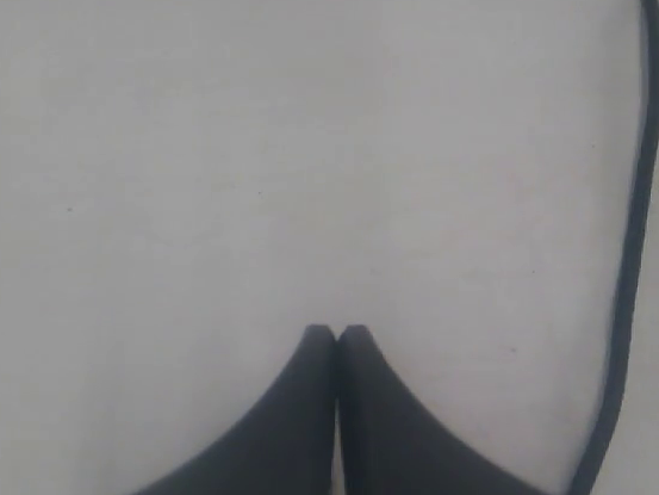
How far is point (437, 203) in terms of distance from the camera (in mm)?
257

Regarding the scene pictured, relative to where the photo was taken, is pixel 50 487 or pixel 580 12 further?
pixel 580 12

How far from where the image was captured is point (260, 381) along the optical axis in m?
0.229

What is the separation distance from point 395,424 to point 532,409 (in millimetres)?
169

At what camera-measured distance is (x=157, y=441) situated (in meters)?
0.220

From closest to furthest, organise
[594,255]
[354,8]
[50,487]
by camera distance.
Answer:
[50,487] < [594,255] < [354,8]

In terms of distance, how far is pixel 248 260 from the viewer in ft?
0.804

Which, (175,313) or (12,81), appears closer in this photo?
(175,313)

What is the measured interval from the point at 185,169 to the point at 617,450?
207 mm

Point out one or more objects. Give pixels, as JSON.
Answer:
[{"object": "strand", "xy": [630, 263]}]

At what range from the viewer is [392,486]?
0.209ft

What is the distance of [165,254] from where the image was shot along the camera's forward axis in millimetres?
244

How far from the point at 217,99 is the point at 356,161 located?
0.071m

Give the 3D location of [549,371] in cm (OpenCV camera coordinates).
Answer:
(8.7, 4.9, 23.4)

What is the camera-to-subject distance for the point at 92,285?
0.239 metres

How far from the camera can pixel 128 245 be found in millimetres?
245

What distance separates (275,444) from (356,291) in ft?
0.556

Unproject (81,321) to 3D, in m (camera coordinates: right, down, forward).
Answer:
(-0.096, 0.029, 0.233)
